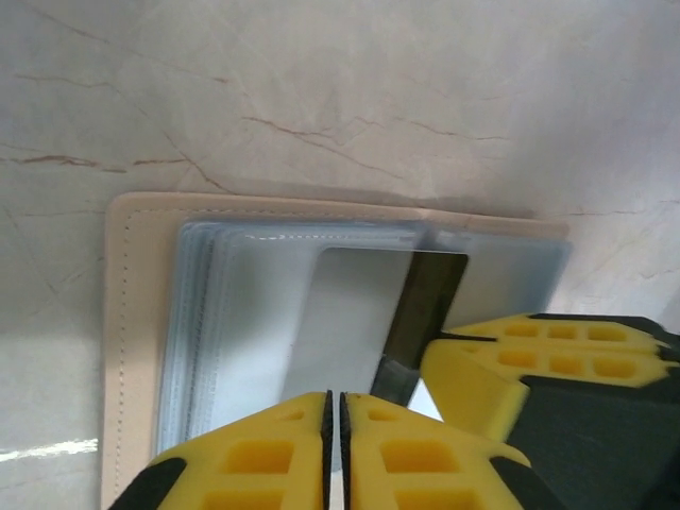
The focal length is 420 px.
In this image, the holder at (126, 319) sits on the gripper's left.
